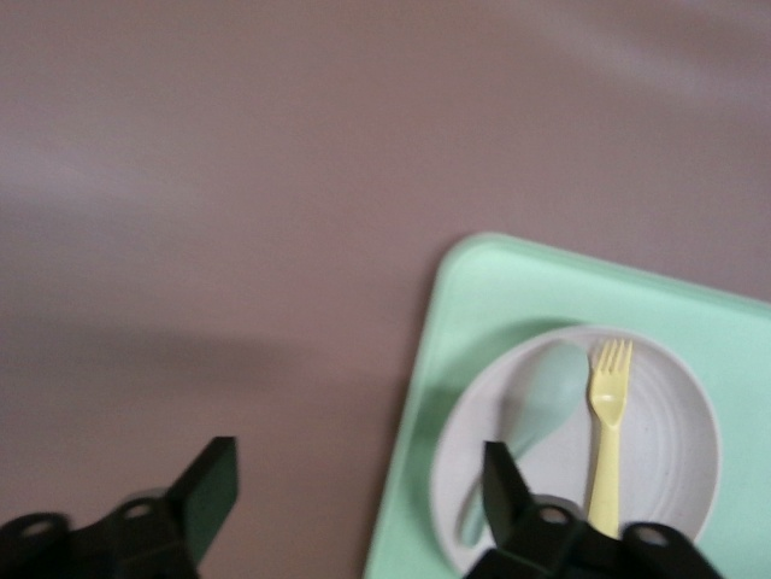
With respect to the gripper tips, the lateral displacement of the fork is 15.4 cm to the right.
The alignment correction needed for the tray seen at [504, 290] in the gripper's own frame is 8.5 cm to the right and 5.3 cm up.
The spoon lies to the gripper's right.
